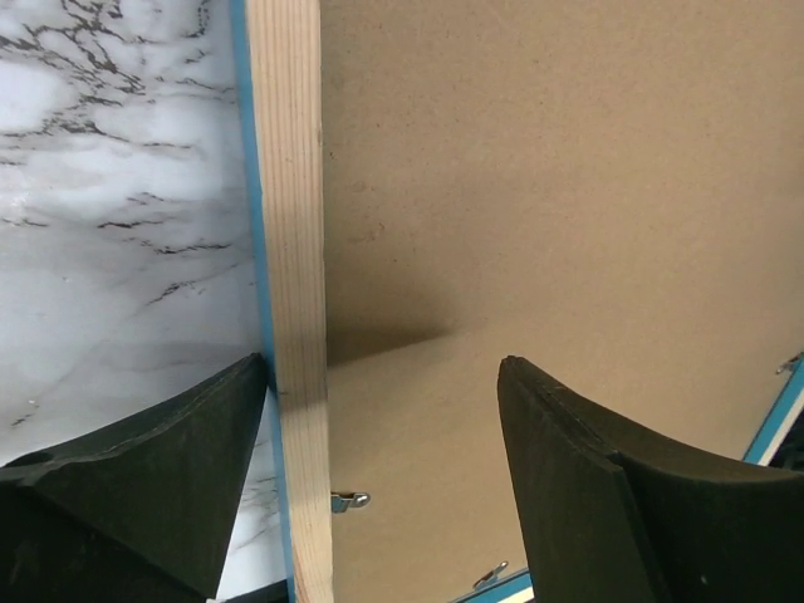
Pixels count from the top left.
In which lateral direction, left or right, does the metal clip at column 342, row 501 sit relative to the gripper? left
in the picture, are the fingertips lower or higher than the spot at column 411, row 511 higher
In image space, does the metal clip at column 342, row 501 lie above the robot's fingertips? no
